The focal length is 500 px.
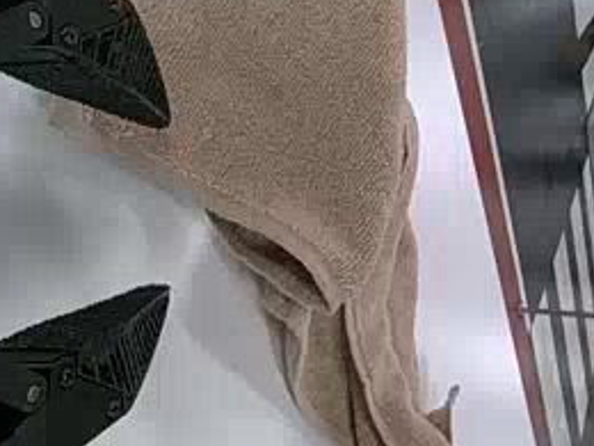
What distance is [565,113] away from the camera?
4.836 m

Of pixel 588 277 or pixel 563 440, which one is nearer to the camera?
pixel 563 440

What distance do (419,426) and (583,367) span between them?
5.977 m

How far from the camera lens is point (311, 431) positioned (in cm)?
34.9

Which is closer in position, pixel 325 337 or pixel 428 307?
pixel 325 337

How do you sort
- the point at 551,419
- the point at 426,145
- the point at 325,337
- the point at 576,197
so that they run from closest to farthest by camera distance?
the point at 325,337
the point at 426,145
the point at 551,419
the point at 576,197

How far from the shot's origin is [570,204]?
4.862 metres

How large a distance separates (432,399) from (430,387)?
0.014 meters

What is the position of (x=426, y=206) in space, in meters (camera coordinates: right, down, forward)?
(0.127, -0.016, 0.474)

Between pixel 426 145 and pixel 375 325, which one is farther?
pixel 426 145

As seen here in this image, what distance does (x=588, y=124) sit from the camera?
18.798ft

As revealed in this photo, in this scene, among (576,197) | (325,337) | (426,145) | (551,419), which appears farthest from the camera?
(576,197)

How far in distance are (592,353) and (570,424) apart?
146.1cm

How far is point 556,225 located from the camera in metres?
4.353

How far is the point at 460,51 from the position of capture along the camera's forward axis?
2607mm

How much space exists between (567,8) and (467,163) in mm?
5873

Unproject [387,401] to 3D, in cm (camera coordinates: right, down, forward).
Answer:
(6.1, 11.9, 33.0)

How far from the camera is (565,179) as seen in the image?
15.476 ft

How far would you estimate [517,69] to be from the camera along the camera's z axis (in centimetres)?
349.7

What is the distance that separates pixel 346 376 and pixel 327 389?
0.015m

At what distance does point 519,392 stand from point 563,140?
4816 millimetres

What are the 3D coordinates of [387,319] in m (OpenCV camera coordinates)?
(0.064, 0.068, 0.348)

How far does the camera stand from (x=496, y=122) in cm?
308.9
